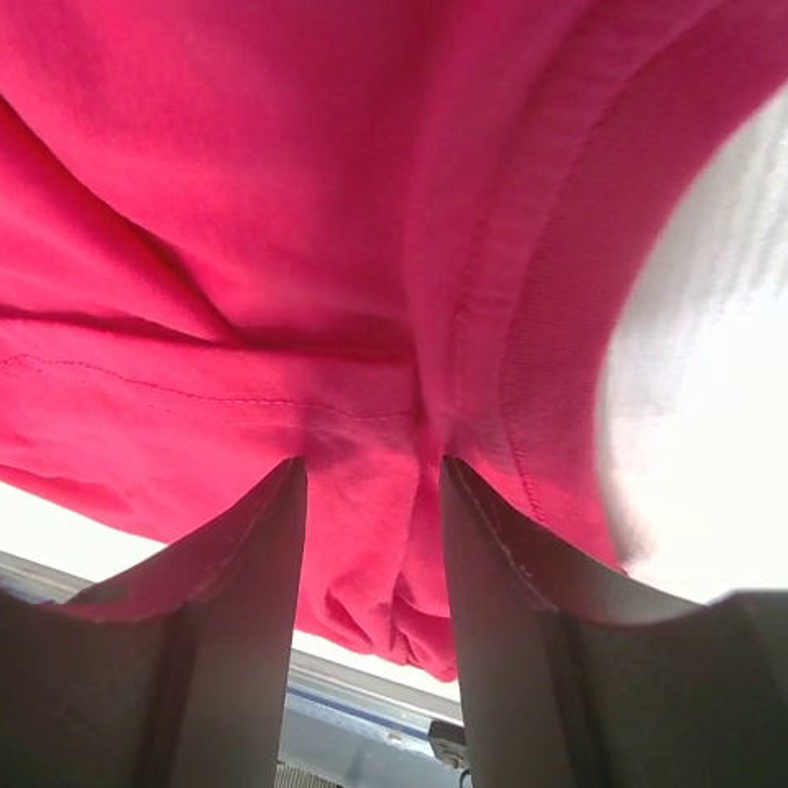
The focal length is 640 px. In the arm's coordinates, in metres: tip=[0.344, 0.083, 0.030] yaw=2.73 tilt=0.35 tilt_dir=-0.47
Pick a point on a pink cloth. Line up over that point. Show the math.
Pink cloth: at (171, 247)
Spot straight below the gripper: (376, 458)
Gap right in the image ~ -0.044 m
Gap up in the image ~ 0.048 m
Image right, in the arm's axes = (cos(yaw), sin(yaw)) = (cos(2.73), sin(2.73)) = (-0.916, 0.400)
Image up, in the arm's axes = (-sin(yaw), cos(yaw)) = (-0.400, -0.916)
Move = gap right * image right + gap up * image up = -0.044 * (-0.916, 0.400) + 0.048 * (-0.400, -0.916) = (0.021, -0.062) m
New position = tip + move = (0.344, 0.083) + (0.021, -0.062) = (0.365, 0.021) m
Length of the move = sqrt(0.021**2 + (-0.062)**2) = 0.065 m
Lined up already (within 0.02 m)? 0.065 >= 0.02, so no
